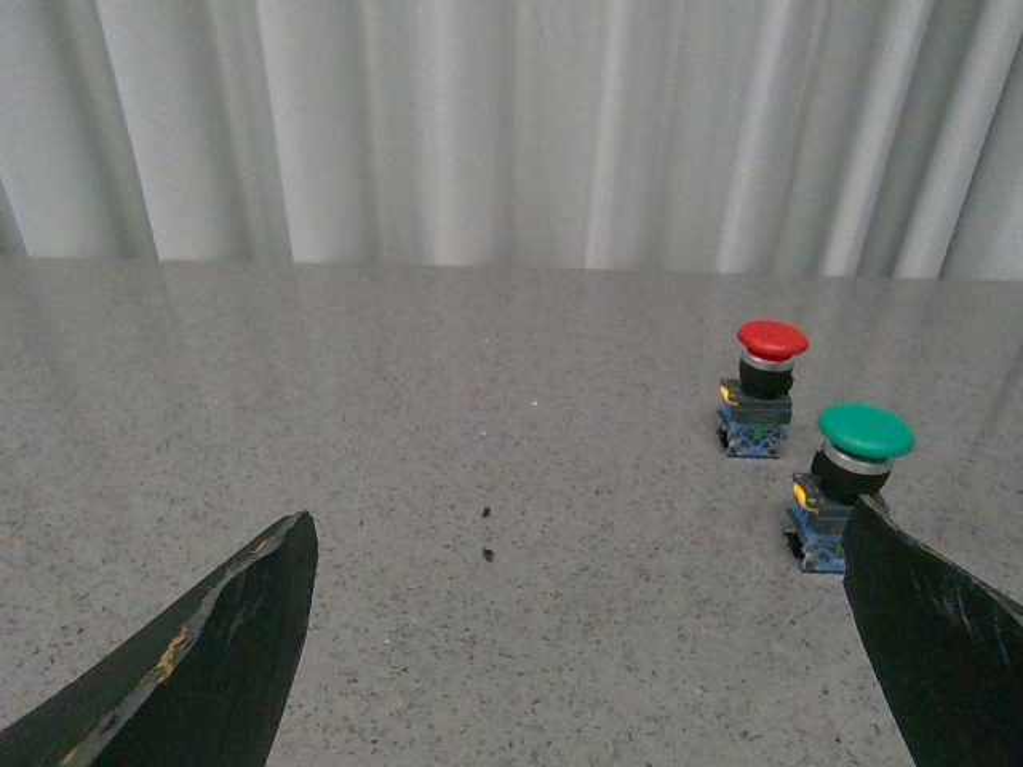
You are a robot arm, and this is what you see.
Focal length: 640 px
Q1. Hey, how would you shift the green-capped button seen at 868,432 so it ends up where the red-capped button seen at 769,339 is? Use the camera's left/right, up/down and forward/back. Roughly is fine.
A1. 10 millimeters to the left, 46 millimeters up, 80 millimeters forward

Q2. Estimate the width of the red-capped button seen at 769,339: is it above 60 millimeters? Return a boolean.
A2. false

